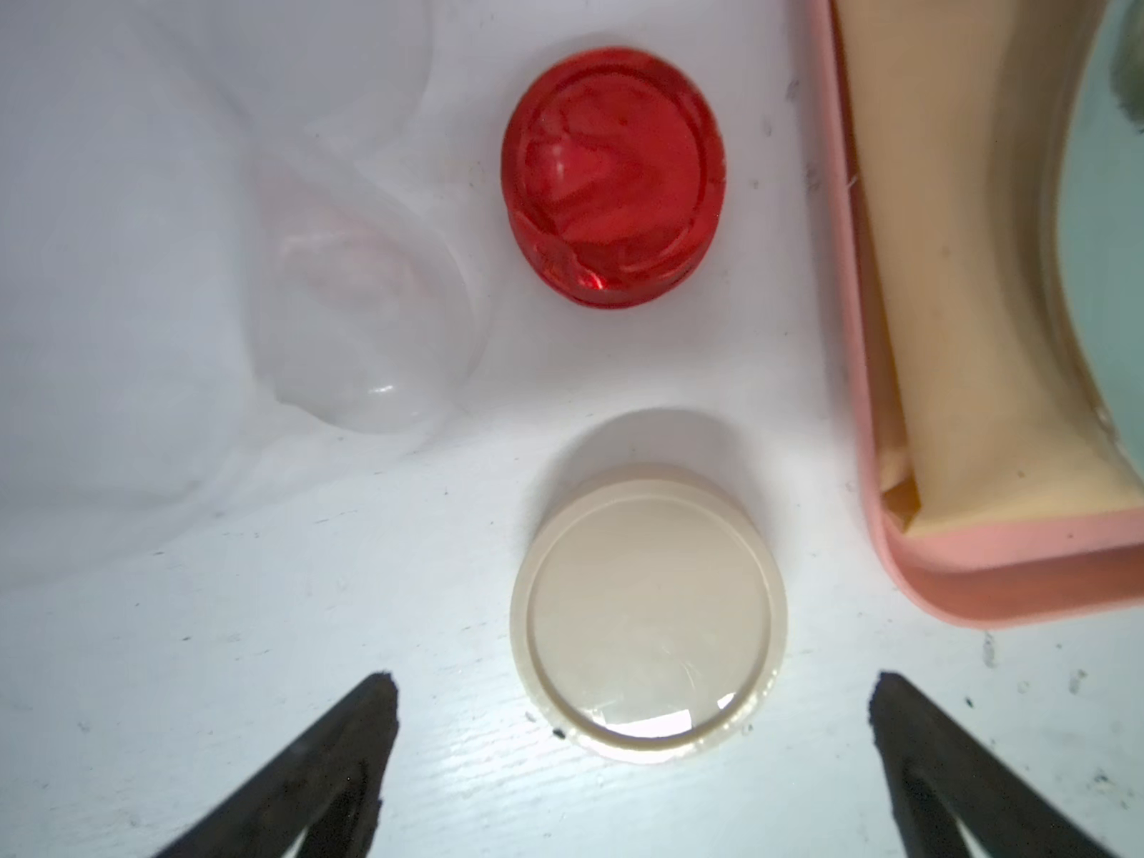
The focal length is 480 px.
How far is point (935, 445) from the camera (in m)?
0.129
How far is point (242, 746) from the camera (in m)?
0.160
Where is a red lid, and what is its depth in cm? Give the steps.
Location: (610, 138)
Opposite edges: (506, 203), (723, 151)
Size in the image = sqrt((723 - 506)**2 + (203 - 151)**2) = 223 px
True size ~ 6.1 cm
Depth = focal length * true size / size in the image = 480 * 6.1 / 223 = 13.1 cm
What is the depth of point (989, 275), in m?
0.131
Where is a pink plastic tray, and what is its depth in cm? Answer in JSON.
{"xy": [1039, 570], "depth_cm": 15.1}
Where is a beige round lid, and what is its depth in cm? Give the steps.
Location: (649, 591)
Opposite edges: (567, 504), (728, 733)
Size in the image = sqrt((728 - 567)**2 + (733 - 504)**2) = 280 px
True size ~ 7.9 cm
Depth = focal length * true size / size in the image = 480 * 7.9 / 280 = 13.5 cm
